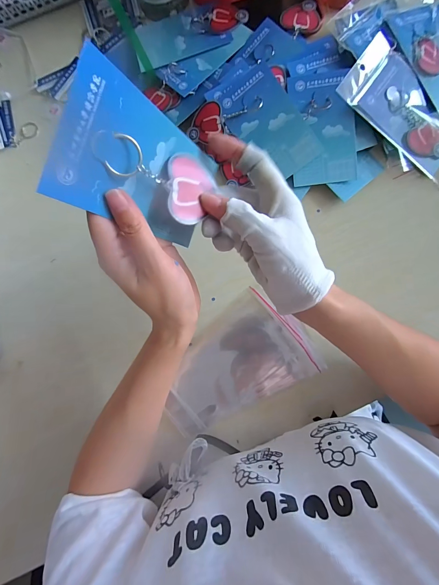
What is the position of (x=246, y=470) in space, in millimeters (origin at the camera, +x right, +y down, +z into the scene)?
(23, 156, 246)

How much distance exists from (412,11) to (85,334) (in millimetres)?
620

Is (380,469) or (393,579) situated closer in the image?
(393,579)

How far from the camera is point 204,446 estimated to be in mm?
284

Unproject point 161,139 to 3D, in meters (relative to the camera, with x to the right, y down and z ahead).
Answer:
(-0.041, -0.109, 0.200)

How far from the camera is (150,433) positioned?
287 millimetres

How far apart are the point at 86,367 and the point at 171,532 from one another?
0.23 metres

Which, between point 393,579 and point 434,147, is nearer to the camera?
point 393,579

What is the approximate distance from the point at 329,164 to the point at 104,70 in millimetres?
296

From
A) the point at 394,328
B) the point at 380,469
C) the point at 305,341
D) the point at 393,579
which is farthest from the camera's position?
the point at 305,341

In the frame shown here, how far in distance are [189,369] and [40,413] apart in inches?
8.18

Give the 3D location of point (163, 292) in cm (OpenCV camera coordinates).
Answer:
(-4.0, 0.0, 20.4)

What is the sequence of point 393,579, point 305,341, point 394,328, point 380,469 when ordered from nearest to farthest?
point 393,579 < point 380,469 < point 394,328 < point 305,341

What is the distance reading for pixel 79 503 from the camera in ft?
0.86

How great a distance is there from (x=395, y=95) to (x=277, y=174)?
261 mm

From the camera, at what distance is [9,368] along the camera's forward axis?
37.6 centimetres

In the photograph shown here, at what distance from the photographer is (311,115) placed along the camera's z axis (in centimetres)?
35.8

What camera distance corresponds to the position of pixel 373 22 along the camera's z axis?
357 mm

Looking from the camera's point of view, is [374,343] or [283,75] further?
[283,75]

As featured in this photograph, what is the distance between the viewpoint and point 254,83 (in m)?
0.36

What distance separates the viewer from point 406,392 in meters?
0.27

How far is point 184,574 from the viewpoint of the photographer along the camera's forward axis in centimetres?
18.8

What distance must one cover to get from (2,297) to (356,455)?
455 mm
